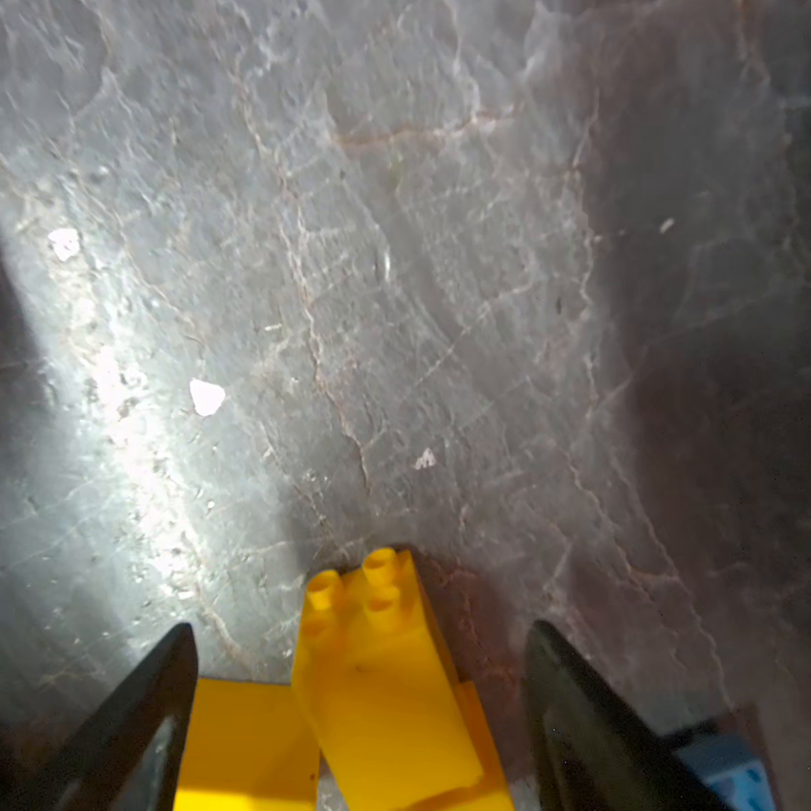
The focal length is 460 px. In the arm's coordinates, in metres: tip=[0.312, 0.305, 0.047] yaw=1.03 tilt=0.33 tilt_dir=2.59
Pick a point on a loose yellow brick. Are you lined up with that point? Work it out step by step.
Loose yellow brick: pixel (380, 668)
Spot straight below the gripper: (347, 626)
Error right in the image ≈ 0.007 m
Error up in the image ≈ -0.008 m
Image right, in the arm's axes = (cos(yaw), sin(yaw)) = (cos(1.03), sin(1.03)) = (0.515, 0.857)
Image up, in the arm's axes = (-sin(yaw), cos(yaw)) = (-0.857, 0.515)
Move = error right × image right + error up × image up = 0.007 × (0.515, 0.857) + (-0.008) × (-0.857, 0.515) = (0.010, 0.002) m
New position = tip + move = (0.312, 0.305) + (0.010, 0.002) = (0.322, 0.307) m
Distance to move = √(0.010² + 0.002²) = 0.010 m
Lined up (within 0.02 m)? 0.010 < 0.02, so yes
